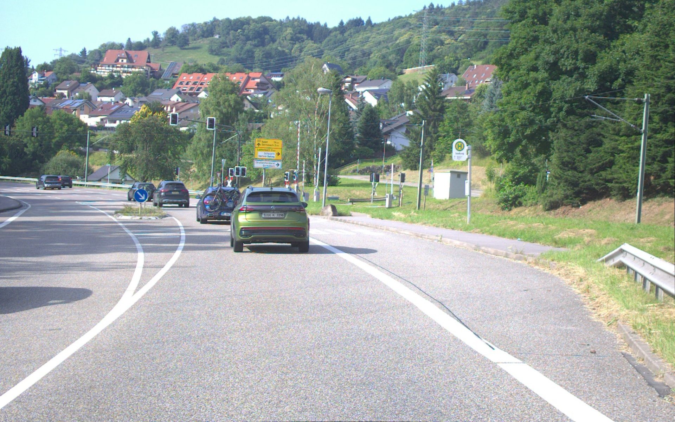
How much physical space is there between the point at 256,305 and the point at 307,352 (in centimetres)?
438

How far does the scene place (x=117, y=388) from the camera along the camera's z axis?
365 inches

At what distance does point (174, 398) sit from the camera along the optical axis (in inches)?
342

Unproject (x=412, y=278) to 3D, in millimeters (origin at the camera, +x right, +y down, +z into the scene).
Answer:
(1294, 1189, 20078)

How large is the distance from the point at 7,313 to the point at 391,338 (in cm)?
488

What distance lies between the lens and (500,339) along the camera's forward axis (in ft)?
41.3

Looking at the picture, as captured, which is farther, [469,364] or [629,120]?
[629,120]

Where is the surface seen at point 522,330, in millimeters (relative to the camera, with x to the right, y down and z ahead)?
(2087, 1361, 13391)

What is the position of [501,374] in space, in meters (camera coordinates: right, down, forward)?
(1.37, 1.37, 9.93)

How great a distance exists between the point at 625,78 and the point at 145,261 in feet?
202

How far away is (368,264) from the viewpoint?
924 inches

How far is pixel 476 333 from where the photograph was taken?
42.3 ft

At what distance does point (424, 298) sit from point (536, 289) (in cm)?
292

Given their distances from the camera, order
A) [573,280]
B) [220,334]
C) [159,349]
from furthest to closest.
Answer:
[573,280], [220,334], [159,349]

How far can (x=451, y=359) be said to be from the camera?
425 inches

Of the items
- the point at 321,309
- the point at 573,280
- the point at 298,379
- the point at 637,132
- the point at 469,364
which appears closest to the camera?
the point at 298,379

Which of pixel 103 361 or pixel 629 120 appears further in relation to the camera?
pixel 629 120

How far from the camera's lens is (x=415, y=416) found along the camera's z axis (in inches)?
320

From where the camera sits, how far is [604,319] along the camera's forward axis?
48.1 ft

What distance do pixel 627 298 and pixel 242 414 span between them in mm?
8200

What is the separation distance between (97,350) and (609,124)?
71259mm

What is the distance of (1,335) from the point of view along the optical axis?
40.3 feet

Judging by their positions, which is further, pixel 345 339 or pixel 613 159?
pixel 613 159
